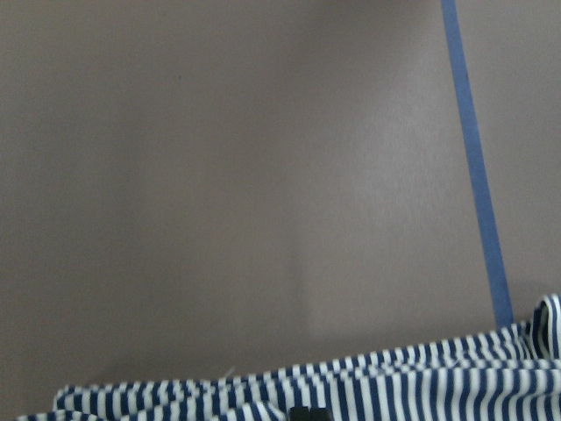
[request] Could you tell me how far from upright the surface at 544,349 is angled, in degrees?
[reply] 44
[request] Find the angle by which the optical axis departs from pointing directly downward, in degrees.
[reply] 21
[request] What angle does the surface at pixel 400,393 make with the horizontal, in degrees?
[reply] 19
